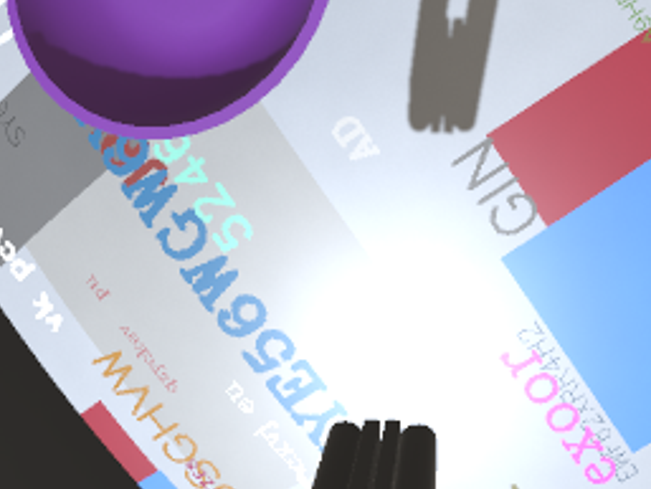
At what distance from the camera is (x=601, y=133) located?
168mm

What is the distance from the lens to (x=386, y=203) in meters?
0.183

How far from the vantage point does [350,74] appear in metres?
0.176

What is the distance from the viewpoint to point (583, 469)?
0.193m

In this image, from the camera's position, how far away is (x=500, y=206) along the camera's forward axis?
6.99 inches

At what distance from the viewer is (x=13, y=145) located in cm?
19.9

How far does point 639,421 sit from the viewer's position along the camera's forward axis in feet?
0.610

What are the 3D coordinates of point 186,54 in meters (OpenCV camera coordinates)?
(-0.038, -0.050, 0.177)

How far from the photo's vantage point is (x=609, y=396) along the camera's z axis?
0.186m

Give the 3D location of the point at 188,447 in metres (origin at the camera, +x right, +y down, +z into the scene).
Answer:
(-0.045, 0.064, 0.214)

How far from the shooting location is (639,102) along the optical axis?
0.538 feet
